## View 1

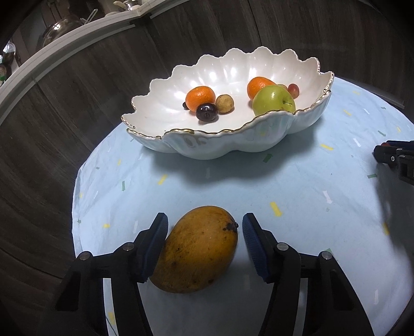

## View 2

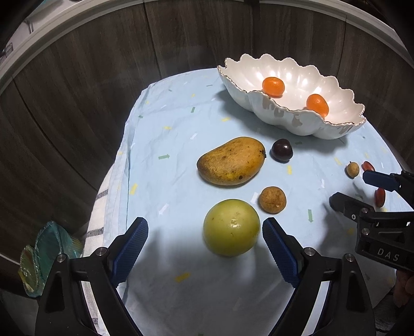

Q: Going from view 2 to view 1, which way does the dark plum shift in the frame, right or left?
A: Left
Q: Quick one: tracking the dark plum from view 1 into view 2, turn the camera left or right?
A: Right
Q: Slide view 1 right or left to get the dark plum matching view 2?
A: Right
